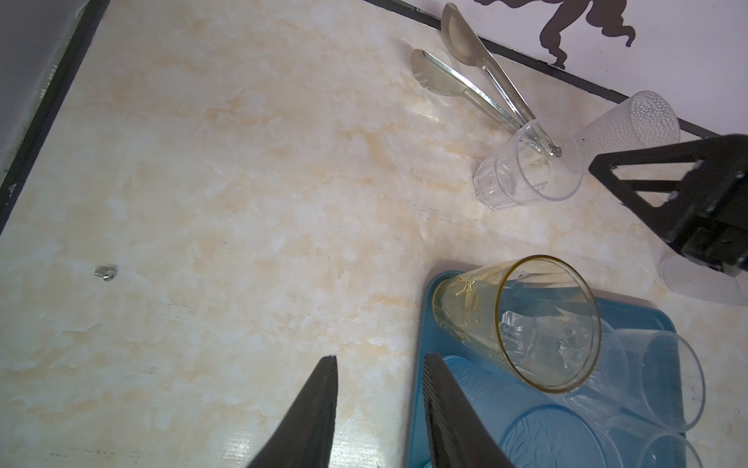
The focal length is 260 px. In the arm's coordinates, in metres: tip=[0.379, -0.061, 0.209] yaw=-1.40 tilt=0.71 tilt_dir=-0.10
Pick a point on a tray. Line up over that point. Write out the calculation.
Tray: pixel (624, 316)
Going straight down, the gripper lands at: (337, 314)
Gap right in the image ≈ 0.387 m
Gap up in the image ≈ -0.014 m
Image right, in the arm's axes = (cos(yaw), sin(yaw)) = (cos(-1.40), sin(-1.40)) = (0.170, -0.985)
Image up, in the arm's axes = (-sin(yaw), cos(yaw)) = (0.985, 0.170)
Move = gap right × image right + gap up × image up = 0.387 × (0.170, -0.985) + (-0.014) × (0.985, 0.170) = (0.052, -0.384) m
New position = tip + move = (0.379, -0.061) + (0.052, -0.384) = (0.431, -0.445) m
Length of the move = √(0.052² + (-0.384)²) = 0.388 m
Lined up to begin with (within 0.02 m)? 0.388 ≥ 0.02, so no
